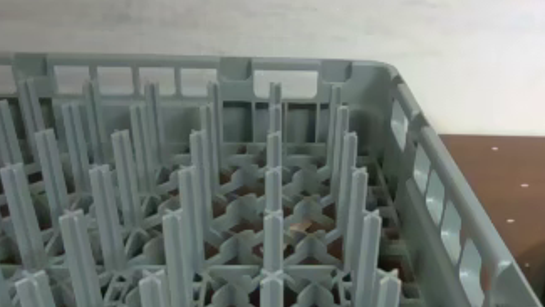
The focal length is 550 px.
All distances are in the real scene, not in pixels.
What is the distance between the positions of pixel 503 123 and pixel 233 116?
317 mm

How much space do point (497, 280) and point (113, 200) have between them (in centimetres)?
24.2

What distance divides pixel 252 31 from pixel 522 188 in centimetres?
31.8

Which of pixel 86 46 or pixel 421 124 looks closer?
pixel 421 124

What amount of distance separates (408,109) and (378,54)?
18.7 centimetres

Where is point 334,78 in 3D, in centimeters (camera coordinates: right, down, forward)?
(6.0, -7.1, 52.8)

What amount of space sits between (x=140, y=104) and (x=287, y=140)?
14.8 cm

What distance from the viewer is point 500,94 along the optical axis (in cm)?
60.9

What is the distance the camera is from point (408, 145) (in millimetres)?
414

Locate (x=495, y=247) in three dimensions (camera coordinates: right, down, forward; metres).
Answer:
(0.106, 0.045, 0.249)

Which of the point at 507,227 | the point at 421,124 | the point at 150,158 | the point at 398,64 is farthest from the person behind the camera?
the point at 398,64

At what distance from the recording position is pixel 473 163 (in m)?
0.56

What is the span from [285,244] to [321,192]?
8.4 cm

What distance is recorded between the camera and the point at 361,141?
0.55 m

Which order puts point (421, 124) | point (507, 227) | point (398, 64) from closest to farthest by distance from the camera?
point (421, 124), point (507, 227), point (398, 64)

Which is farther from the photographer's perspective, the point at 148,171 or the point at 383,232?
the point at 148,171

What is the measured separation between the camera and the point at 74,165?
50.1cm

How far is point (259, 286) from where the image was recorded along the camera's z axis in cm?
36.3

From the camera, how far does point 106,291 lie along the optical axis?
14.24 inches

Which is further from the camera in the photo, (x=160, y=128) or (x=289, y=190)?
(x=160, y=128)

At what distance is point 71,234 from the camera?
298mm

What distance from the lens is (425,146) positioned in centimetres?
37.3

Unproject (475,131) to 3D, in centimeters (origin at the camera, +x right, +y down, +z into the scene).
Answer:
(24.0, -2.6, 62.9)
